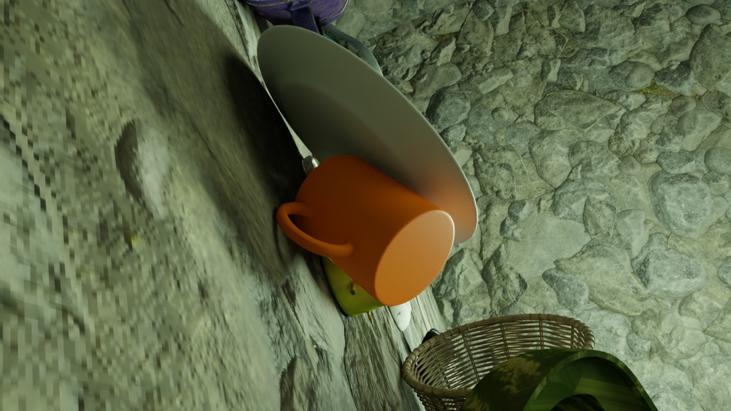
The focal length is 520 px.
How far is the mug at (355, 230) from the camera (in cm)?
37.7
